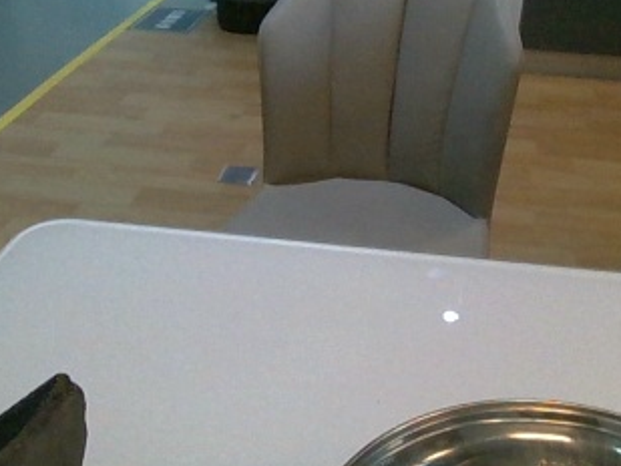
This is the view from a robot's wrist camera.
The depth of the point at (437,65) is 133.7 centimeters.
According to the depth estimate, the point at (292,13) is 131.9 centimeters from the camera.
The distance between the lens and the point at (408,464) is 37.4 centimeters.
